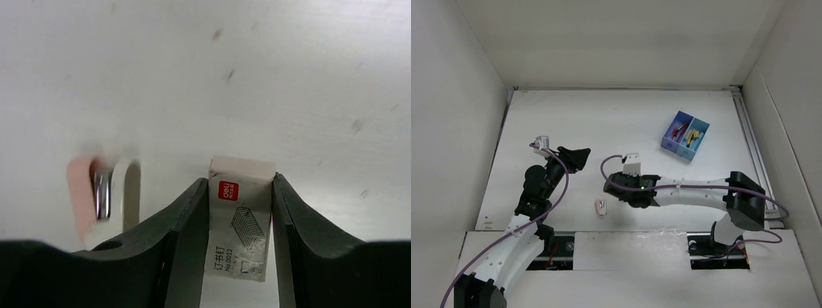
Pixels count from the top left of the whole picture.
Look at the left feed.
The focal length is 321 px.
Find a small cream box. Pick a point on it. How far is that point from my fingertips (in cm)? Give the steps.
Where the fingertips would meet: at (241, 182), depth: about 14.9 cm
Small cream box: at (239, 228), depth: about 13.7 cm
Ahead = object depth - fingertip depth = 13.7 - 14.9 = -1.2 cm
Right of the fingertips: about -0.1 cm
Down from the fingertips: about 1.8 cm
Total distance = sqrt(ahead^2 + right^2 + down^2) = sqrt((-1.2)^2 + (-0.1)^2 + 1.8^2) = 2.2 cm
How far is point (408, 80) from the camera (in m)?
0.202
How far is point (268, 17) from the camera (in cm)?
20.1
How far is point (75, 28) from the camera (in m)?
0.209
